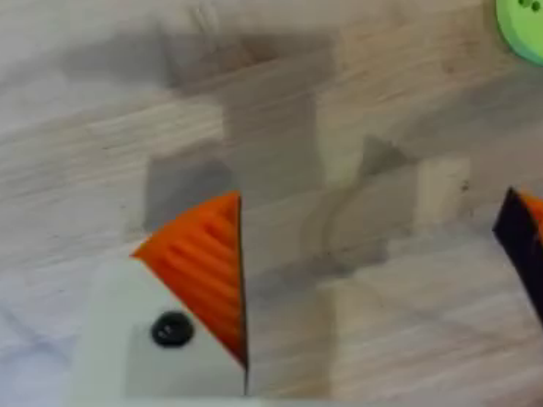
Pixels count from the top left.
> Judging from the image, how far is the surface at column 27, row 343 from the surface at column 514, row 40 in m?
0.387 meters
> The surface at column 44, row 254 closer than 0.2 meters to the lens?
no
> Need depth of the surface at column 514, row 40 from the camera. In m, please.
0.374 meters
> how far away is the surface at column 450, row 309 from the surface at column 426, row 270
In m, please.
0.034 meters
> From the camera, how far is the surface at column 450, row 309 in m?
0.391 meters
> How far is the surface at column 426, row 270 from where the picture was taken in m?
0.387 meters
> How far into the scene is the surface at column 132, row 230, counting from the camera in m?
0.354 meters
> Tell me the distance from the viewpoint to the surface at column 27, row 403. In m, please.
0.349 meters
